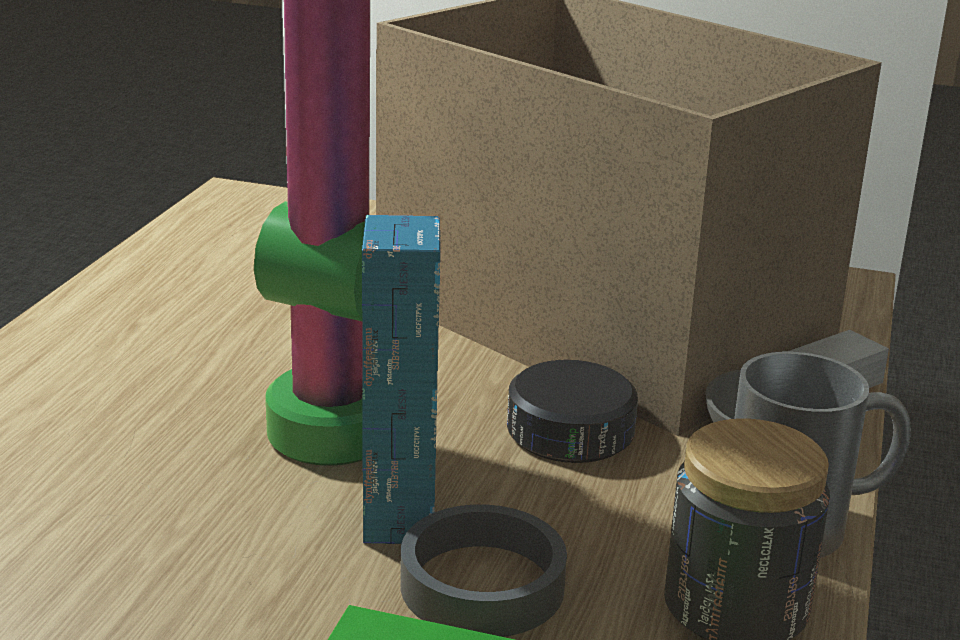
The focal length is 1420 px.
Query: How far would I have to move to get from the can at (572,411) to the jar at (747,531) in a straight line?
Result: 21 cm or so.
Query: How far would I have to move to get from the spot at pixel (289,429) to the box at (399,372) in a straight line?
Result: 14 cm or so.
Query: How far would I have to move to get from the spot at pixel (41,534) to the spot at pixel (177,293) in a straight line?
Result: 34 cm or so.
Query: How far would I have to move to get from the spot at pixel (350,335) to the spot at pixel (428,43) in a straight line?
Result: 24 cm or so.
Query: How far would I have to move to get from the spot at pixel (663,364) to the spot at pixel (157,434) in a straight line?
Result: 34 cm or so.
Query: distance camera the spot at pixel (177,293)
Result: The spot at pixel (177,293) sits about 112 cm away.
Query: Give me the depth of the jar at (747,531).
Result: 71 cm from the camera.
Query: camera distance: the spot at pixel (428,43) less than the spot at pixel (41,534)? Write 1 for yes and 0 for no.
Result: 0
